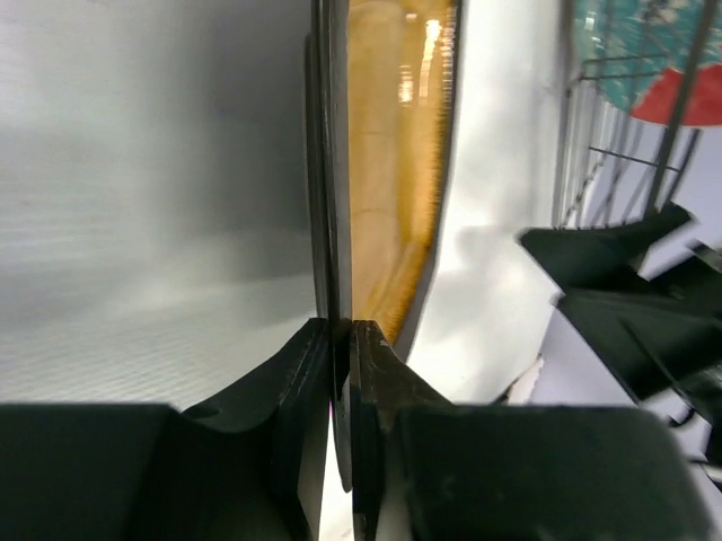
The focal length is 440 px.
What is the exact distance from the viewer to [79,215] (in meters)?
0.131

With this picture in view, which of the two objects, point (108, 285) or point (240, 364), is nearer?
point (108, 285)

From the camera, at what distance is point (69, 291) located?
0.136 meters

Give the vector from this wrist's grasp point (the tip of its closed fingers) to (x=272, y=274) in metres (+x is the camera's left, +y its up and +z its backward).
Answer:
(0.033, 0.018, -0.054)

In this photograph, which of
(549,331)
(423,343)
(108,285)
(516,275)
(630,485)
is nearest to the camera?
(630,485)

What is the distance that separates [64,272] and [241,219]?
0.218ft

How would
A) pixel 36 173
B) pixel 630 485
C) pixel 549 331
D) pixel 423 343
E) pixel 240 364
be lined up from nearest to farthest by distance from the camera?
pixel 630 485 < pixel 36 173 < pixel 240 364 < pixel 423 343 < pixel 549 331

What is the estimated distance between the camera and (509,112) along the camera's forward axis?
35.0 centimetres

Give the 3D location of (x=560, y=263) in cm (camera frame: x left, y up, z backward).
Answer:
(-14.7, 1.1, -31.8)

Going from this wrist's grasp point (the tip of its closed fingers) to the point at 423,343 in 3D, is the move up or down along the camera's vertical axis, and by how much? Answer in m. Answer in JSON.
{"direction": "down", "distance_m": 0.038}

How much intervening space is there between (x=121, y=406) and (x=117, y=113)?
0.408 feet

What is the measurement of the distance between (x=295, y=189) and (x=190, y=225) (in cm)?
5.3

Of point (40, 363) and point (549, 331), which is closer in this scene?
point (40, 363)

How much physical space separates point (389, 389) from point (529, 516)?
0.186ft

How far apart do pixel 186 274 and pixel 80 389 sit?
0.053 meters

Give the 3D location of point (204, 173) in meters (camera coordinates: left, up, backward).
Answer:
(0.055, 0.038, -0.159)

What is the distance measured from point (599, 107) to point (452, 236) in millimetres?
355

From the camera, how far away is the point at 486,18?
0.903 feet

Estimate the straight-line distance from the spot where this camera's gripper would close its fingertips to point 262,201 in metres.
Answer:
0.069

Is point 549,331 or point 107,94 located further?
point 549,331

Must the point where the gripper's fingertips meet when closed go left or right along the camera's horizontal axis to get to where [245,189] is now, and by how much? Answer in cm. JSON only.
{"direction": "left", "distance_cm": 3.9}

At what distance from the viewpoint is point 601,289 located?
0.327 metres

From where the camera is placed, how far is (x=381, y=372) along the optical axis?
0.094m

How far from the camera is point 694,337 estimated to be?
242 millimetres

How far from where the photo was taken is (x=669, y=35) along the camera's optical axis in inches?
13.20

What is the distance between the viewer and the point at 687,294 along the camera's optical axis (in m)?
0.285

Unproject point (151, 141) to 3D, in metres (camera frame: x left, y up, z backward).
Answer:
(0.066, 0.044, -0.140)
